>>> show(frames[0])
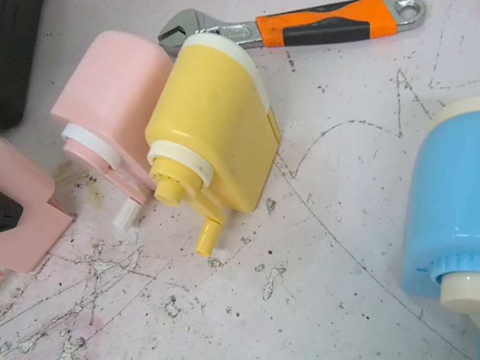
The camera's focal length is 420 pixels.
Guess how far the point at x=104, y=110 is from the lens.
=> ~24 centimetres
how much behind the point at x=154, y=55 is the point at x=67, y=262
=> ~5 centimetres
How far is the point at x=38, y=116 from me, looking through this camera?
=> ~38 centimetres
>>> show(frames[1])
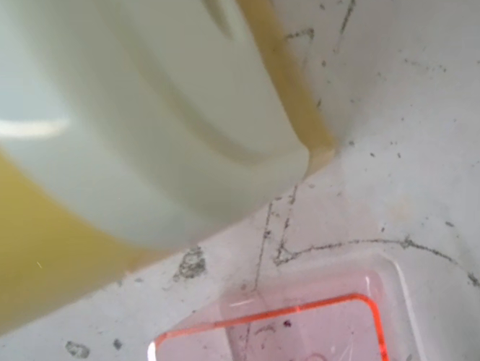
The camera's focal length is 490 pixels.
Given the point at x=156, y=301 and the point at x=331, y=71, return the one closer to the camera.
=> the point at x=331, y=71
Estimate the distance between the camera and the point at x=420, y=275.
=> ~12 centimetres
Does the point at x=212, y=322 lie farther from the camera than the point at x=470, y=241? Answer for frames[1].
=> yes
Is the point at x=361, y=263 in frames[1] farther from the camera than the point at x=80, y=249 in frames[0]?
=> no
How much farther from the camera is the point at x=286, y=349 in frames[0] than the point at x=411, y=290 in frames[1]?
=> 10 centimetres
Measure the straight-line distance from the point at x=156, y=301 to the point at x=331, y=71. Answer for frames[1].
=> ~8 centimetres
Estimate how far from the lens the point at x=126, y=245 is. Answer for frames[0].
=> ~29 centimetres
